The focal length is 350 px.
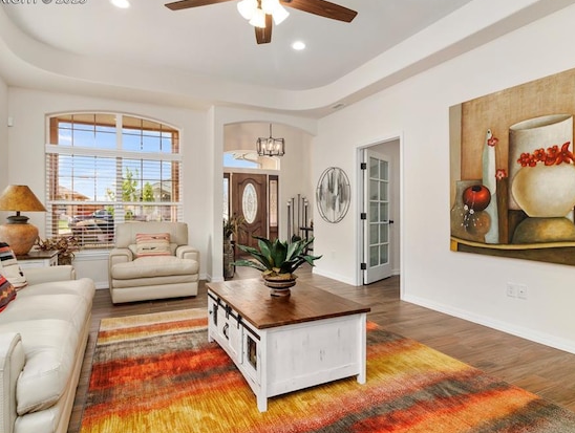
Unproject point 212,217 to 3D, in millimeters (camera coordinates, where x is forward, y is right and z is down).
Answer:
(5605, -1191, 19)

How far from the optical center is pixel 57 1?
10.8 feet

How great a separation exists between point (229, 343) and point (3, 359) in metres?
1.38

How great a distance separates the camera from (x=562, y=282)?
283 cm

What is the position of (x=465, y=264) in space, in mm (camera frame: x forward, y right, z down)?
(3655, 1871, 509)

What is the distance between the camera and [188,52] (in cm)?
432

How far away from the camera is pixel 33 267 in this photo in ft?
11.3

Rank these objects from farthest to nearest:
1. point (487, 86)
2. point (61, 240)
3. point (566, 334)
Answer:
1. point (61, 240)
2. point (487, 86)
3. point (566, 334)

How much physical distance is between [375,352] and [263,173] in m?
6.63

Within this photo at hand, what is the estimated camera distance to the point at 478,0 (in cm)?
316

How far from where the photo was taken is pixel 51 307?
2264mm

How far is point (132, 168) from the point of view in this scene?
5526 millimetres

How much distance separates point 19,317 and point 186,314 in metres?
1.85

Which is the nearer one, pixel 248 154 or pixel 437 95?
pixel 437 95

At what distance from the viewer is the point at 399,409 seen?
1.96 meters

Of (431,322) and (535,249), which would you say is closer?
(535,249)

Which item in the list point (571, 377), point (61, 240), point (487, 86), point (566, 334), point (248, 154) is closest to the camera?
point (571, 377)

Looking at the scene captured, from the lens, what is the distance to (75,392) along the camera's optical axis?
2.08 metres

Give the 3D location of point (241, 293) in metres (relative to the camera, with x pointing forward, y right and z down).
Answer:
(2.59, -0.34, 0.57)

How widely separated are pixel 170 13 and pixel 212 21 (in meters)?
0.40

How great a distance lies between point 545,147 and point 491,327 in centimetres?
171

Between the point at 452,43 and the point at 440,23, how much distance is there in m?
0.28

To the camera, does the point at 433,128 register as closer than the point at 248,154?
Yes
